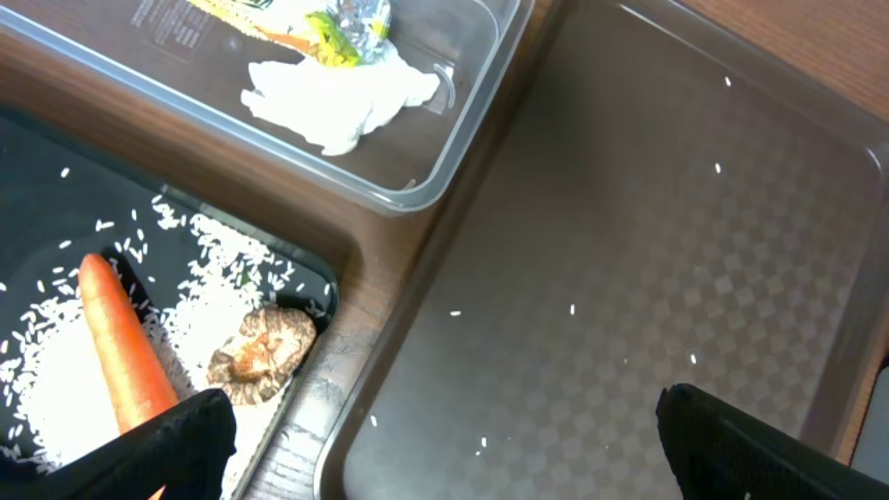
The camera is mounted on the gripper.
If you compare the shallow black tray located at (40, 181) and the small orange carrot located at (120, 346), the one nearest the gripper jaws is the small orange carrot.
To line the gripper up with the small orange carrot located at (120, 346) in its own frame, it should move 17.0 centimetres left and 7.5 centimetres down.
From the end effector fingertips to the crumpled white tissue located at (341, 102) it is 21.2 centimetres.
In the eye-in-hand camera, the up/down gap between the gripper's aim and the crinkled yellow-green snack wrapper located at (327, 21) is 7.6 centimetres up.
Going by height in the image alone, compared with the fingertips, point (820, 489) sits lower.
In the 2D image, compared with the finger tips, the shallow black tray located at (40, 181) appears higher.
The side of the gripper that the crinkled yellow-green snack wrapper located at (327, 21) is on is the left.
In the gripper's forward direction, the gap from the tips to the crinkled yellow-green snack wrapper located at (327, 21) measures 16.6 centimetres.
